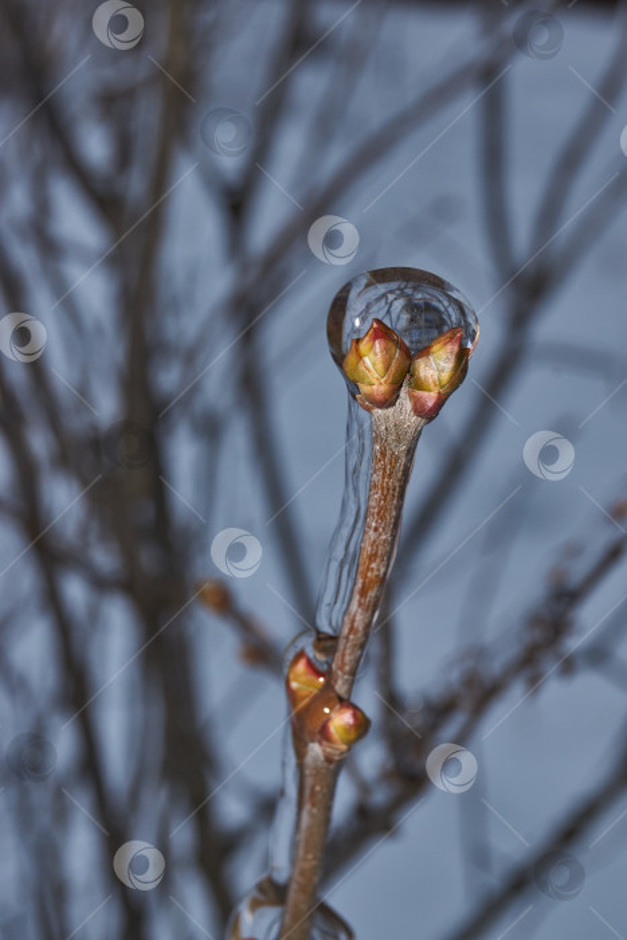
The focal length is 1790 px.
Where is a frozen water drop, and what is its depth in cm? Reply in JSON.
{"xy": [399, 309], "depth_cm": 20.9}
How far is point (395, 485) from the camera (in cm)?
20.5
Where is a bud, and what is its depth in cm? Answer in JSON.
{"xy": [438, 372], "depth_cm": 20.0}
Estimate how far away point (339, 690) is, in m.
0.222
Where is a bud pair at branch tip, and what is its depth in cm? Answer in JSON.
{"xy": [398, 363], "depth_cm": 19.9}
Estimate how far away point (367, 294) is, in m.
0.215
